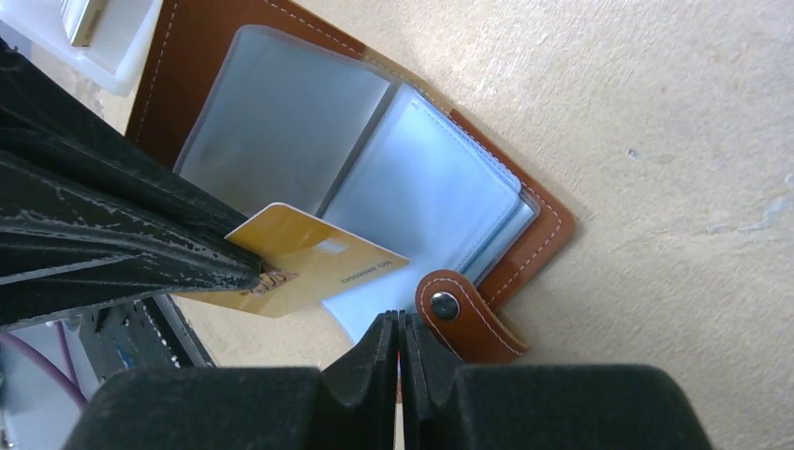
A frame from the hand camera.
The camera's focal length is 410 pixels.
Prompt: Give the lateral move that would center the gripper on the white plastic box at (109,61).
Options: right by 17 centimetres | left by 17 centimetres
Response: left by 17 centimetres

Prompt: What forward distance along the gripper's axis separates the fingertips from the white plastic box?
Options: 9 centimetres | 16 centimetres | 27 centimetres
Response: 16 centimetres

Prompt: Determine whether the gold card marked VIP is within 2 centimetres of the end-effector fingertips.
Options: No | Yes
Response: No

